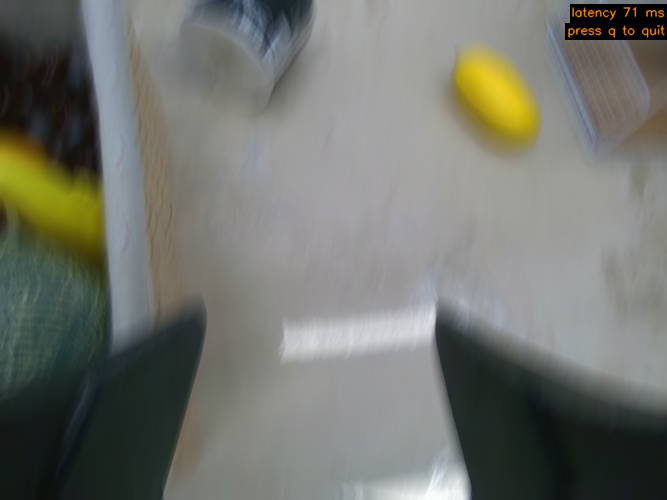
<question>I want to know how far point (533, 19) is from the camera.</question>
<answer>Roughly 57.1 cm.</answer>
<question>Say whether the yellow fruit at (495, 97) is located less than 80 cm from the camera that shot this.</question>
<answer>Yes.</answer>
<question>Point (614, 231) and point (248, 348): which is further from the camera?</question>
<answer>Point (614, 231).</answer>
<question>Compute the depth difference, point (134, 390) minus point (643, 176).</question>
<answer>Roughly -40.6 cm.</answer>
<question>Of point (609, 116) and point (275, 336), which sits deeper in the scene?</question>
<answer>Point (609, 116).</answer>
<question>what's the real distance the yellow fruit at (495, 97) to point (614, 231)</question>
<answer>Roughly 20.8 cm.</answer>
